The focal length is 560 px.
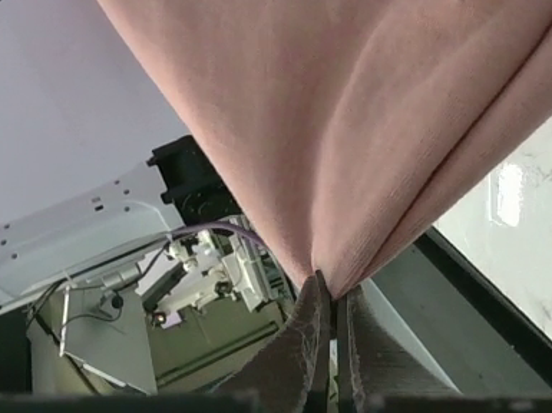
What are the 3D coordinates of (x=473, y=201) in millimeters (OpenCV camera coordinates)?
(110, -3, 303)

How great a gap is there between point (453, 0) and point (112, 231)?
0.49m

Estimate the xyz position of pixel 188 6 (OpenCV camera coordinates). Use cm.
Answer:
(-2.8, -6.6, 19.0)

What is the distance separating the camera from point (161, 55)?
0.19 m

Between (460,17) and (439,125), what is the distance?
28mm

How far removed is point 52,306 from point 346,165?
3.514ft

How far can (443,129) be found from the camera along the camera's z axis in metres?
0.12

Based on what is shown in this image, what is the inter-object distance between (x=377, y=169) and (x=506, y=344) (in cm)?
24.7

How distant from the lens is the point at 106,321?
1.11 m

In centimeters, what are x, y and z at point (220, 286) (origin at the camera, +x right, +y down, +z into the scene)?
(-15.7, 23.0, 165.0)

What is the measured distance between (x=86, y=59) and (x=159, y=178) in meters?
0.32

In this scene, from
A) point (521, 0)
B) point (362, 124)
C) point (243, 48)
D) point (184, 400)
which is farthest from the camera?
point (243, 48)

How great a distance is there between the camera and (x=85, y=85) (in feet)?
2.72

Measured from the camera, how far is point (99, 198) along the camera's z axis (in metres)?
0.58

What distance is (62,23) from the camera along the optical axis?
77.6 centimetres

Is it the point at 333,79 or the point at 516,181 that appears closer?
the point at 333,79

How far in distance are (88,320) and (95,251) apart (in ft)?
1.77

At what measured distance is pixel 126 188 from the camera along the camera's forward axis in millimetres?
583

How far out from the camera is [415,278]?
434 mm

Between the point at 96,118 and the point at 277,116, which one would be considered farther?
the point at 96,118

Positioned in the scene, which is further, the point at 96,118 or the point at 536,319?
the point at 96,118

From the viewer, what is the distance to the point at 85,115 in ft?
2.79

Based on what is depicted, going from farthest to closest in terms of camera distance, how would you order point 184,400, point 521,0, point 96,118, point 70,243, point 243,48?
point 96,118 → point 70,243 → point 243,48 → point 521,0 → point 184,400
